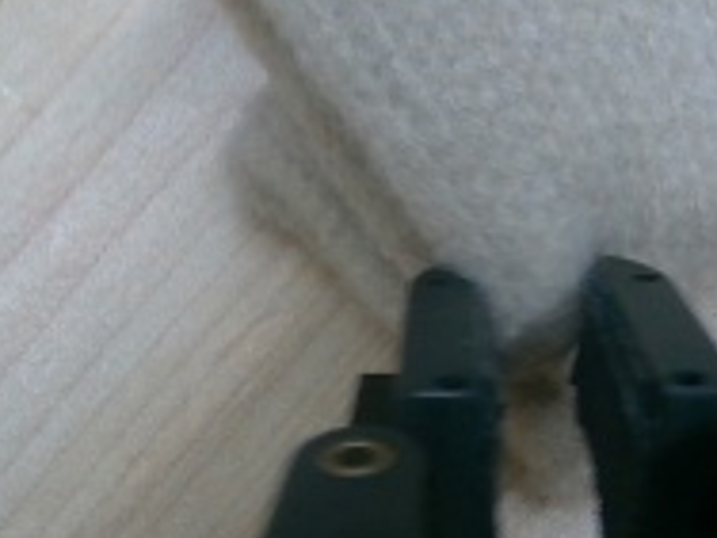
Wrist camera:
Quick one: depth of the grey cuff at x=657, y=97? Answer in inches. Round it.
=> 4 inches
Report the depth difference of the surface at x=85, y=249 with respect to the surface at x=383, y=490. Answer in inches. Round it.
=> 2 inches
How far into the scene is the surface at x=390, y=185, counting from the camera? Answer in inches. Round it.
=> 4 inches
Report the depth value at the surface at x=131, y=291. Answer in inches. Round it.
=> 5 inches
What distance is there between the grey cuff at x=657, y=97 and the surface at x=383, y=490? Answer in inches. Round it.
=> 2 inches
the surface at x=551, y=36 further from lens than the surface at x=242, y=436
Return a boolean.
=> False
